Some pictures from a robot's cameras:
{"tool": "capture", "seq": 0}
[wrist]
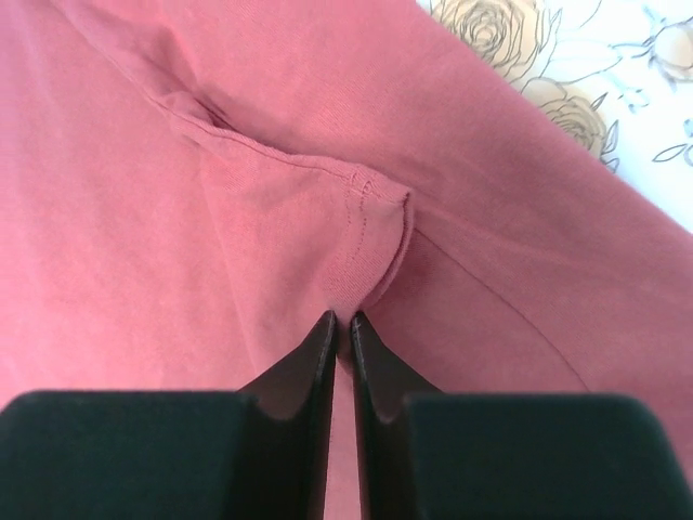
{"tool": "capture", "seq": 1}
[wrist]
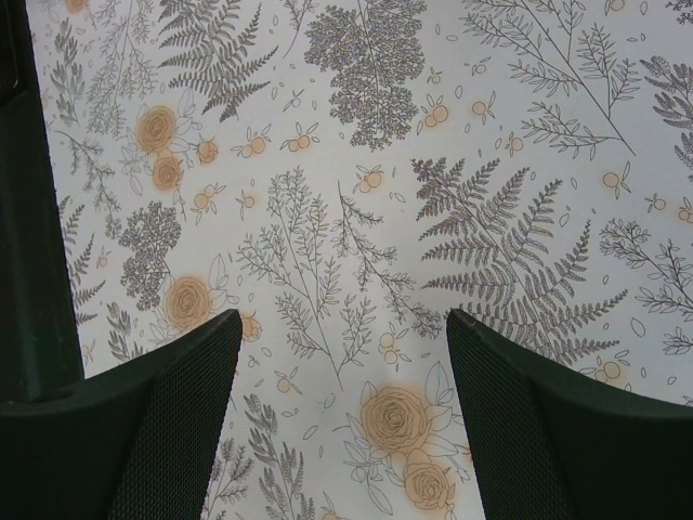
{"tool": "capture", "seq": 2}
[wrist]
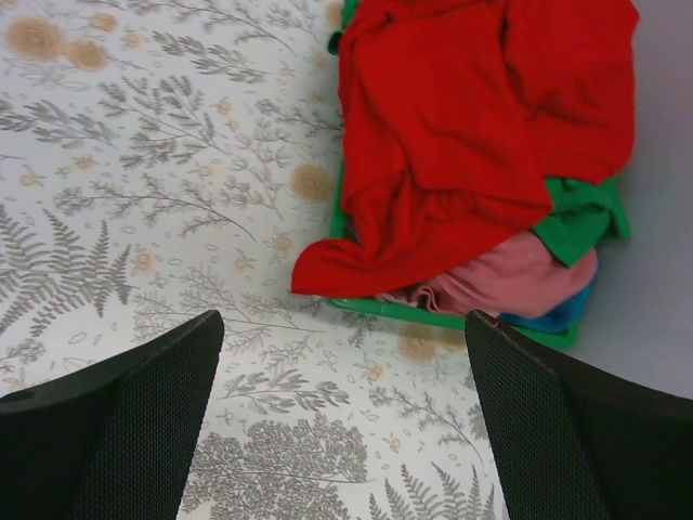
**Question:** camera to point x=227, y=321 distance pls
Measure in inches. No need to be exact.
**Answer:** about 14 inches

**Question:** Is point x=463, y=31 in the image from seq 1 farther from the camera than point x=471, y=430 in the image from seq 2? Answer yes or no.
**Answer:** no

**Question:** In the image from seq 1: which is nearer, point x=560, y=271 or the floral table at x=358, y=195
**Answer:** point x=560, y=271

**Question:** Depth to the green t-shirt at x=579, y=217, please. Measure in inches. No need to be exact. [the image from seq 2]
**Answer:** about 13 inches

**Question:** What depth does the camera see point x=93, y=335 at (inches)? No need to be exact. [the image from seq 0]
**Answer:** about 8 inches

